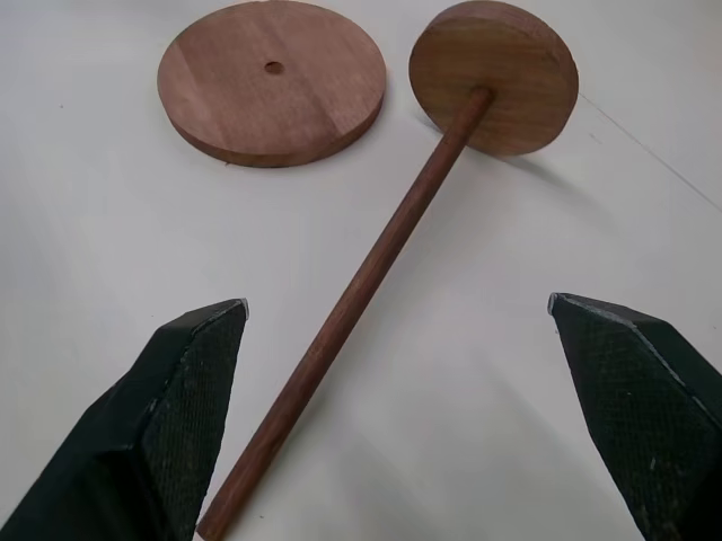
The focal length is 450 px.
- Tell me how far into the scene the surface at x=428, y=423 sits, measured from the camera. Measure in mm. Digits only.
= 178
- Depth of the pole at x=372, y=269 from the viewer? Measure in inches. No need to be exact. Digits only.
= 7
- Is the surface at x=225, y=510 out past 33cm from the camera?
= nope
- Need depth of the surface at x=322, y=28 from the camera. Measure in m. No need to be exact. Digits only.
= 0.28
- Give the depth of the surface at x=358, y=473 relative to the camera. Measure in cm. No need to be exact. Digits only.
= 17
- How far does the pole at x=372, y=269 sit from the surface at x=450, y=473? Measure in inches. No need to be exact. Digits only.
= 3
